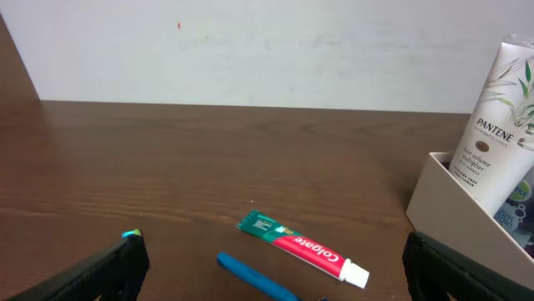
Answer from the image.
Question: vertically in the picture, does the toothpaste near [302, 247] go down or up to reach the tube near [498, 125]?
Options: up | down
Answer: up

Question: in the photo, which way should the gripper shift sideways to get out of the way of the razor near [254, 278]?
Options: right | left
Answer: right

Question: is the toothpaste near [302, 247] on the right of the claw?
Options: No | Yes
Answer: Yes

Question: Relative to the razor near [254, 278], where is the tube near [498, 125] along the camera's left/right, up/down and forward/back axes?
Options: 20.4 centimetres to the right, 13.8 centimetres down and 2.6 centimetres back | 20.4 centimetres to the left, 13.8 centimetres up and 2.6 centimetres back | 20.4 centimetres to the left, 13.8 centimetres down and 2.6 centimetres back | 20.4 centimetres to the right, 13.8 centimetres up and 2.6 centimetres back
Answer: 20.4 centimetres to the right, 13.8 centimetres up and 2.6 centimetres back

Question: Would going 20 centimetres forward take the gripper's fingertips beyond the toothpaste near [302, 247]?
Options: Yes | No
Answer: Yes

